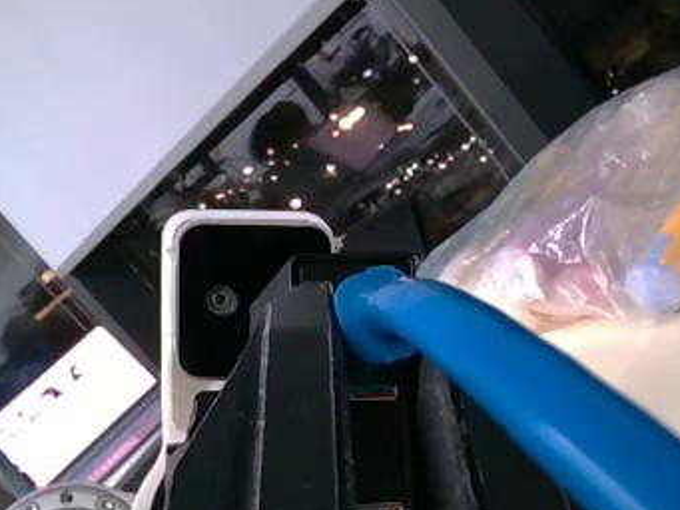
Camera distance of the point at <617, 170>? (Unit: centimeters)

54.2 cm.

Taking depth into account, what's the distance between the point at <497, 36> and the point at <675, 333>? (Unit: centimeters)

79.4 cm.

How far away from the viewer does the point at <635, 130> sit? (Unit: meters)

0.566 m.

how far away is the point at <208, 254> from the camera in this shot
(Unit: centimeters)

20.2 cm.

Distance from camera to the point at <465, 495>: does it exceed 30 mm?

Yes.

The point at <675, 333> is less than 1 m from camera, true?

Yes.

